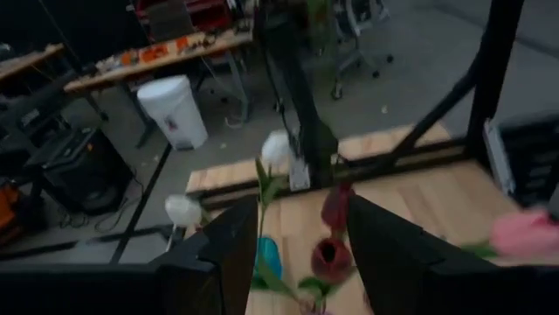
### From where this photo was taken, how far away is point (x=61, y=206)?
around 2.25 m

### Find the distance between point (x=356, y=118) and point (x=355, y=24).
around 1.03 m

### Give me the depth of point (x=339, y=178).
around 0.71 m

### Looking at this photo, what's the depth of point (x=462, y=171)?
around 0.65 m

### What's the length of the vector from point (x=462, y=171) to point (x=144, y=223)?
around 2.02 m

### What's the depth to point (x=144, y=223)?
around 2.03 m

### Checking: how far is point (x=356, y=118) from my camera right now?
around 2.43 m

